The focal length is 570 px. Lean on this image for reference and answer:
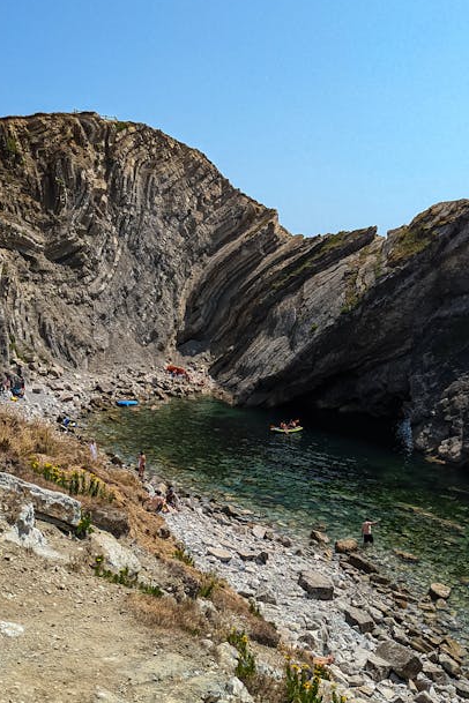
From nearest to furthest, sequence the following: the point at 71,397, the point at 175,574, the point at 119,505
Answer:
the point at 175,574 < the point at 119,505 < the point at 71,397

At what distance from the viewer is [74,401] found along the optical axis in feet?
167

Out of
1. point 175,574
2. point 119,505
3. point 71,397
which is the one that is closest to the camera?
point 175,574

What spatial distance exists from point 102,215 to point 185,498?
46.4m

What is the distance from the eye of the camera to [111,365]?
64.2m

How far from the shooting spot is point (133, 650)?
1095 centimetres

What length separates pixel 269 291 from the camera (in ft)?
232

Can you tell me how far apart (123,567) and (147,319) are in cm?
5826

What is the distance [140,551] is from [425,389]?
4477 centimetres

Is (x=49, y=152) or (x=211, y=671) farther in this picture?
(x=49, y=152)

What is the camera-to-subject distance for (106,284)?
68598 mm

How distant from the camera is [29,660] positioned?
9.55 meters

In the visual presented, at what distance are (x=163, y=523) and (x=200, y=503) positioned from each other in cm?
909

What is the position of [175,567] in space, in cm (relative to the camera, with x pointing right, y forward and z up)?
(-169, 1657, -614)

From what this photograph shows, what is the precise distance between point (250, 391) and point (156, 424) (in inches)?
659

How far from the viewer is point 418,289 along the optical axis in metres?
59.9

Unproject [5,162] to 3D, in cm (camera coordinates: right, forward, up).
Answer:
(-2578, 6328, 2132)

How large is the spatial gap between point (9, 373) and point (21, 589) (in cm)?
4157

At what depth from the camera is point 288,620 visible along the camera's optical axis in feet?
66.1

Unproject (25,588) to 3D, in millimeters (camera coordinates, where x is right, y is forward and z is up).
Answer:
(-4272, 11956, -4840)

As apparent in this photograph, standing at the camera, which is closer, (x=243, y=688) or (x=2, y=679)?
(x=2, y=679)

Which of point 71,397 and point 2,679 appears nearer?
point 2,679

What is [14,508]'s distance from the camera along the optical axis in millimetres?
13956
